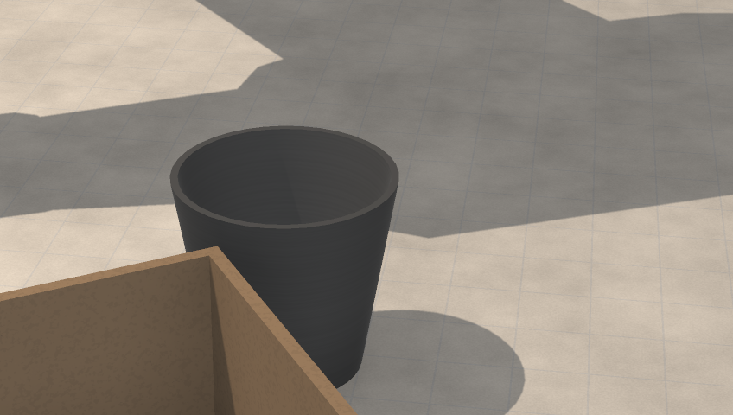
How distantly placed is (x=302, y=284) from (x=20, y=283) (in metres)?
0.170

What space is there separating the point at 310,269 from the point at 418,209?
7.39 inches

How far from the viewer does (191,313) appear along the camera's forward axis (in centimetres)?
60.5

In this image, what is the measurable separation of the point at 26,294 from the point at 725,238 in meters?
0.349

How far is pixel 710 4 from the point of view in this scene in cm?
104.3

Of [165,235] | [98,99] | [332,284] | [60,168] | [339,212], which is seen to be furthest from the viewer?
[98,99]

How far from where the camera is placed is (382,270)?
740 mm

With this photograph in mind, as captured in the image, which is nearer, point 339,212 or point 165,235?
point 339,212

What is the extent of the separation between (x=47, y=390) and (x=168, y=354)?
4.6 cm

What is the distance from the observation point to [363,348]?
0.664 meters

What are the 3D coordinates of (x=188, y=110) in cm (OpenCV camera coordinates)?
(-9.6, -5.2, 89.0)

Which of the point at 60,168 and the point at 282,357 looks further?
the point at 60,168

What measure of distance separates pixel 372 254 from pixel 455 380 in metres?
0.070

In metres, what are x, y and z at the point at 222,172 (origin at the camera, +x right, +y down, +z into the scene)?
(-0.058, -0.014, 0.668)

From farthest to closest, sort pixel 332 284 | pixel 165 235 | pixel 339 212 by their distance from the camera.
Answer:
pixel 165 235, pixel 339 212, pixel 332 284

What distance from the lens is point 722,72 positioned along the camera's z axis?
947 millimetres

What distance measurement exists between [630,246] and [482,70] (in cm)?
21.3

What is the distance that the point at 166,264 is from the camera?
59.1 cm

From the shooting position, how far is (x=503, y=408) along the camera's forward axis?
645 mm

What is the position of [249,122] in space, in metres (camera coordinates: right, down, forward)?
(-0.062, -0.045, 0.877)

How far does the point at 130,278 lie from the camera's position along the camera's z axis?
58.7cm

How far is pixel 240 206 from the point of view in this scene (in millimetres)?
678

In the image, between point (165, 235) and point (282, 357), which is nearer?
point (282, 357)
